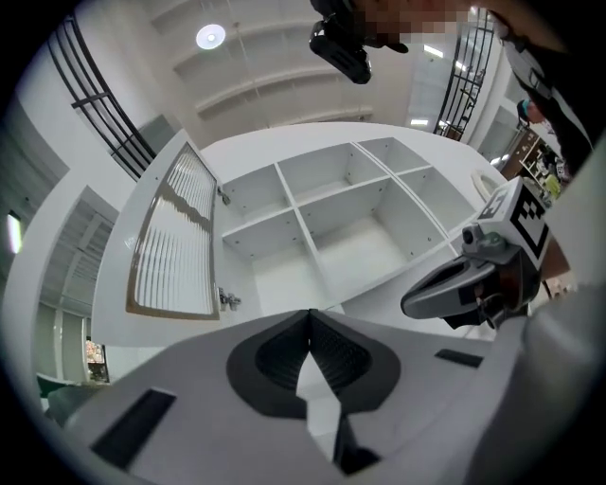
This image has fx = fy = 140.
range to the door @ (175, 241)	24.7 cm
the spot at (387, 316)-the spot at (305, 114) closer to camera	the spot at (387, 316)
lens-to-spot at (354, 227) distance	68.2 cm
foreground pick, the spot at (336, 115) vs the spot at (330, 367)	the spot at (330, 367)
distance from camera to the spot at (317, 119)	379.4 cm
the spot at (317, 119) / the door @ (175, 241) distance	529.2 cm
